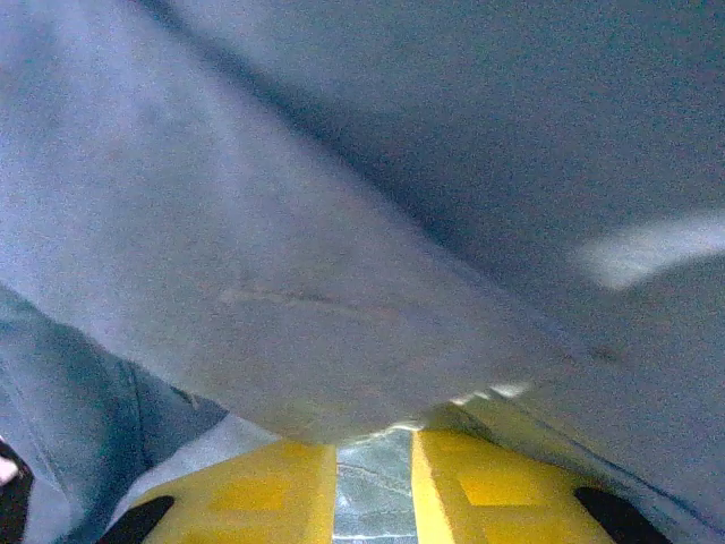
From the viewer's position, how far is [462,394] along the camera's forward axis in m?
0.077

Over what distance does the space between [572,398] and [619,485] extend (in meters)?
0.015

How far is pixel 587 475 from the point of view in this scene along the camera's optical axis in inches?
2.80

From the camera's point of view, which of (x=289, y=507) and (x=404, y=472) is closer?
(x=289, y=507)

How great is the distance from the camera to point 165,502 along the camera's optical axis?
62 millimetres

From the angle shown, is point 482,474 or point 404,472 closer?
point 482,474

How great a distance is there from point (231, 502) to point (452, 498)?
0.113ft

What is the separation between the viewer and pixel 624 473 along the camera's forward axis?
0.068 meters

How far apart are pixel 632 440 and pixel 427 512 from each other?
0.114ft

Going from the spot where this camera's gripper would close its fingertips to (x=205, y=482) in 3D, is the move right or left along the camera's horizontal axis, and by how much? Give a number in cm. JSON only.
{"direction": "left", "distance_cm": 2.7}

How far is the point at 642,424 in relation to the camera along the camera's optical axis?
0.066m

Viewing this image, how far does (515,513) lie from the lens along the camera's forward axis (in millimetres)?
61

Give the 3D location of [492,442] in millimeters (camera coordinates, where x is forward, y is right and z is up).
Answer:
(79, 23, -31)

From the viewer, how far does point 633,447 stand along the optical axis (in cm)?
6.7

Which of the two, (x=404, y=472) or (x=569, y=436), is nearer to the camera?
(x=569, y=436)

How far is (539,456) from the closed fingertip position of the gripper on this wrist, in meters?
0.034

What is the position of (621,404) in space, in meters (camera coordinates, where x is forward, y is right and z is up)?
(0.067, 0.039, -0.020)

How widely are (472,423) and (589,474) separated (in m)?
0.020

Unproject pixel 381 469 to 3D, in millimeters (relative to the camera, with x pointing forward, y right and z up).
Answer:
(95, 3, -43)

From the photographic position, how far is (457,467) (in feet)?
0.234

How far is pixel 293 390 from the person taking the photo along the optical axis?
0.289 ft

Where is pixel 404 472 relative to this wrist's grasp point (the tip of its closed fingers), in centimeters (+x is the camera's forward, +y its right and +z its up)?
(0.1, 0.7, -0.6)
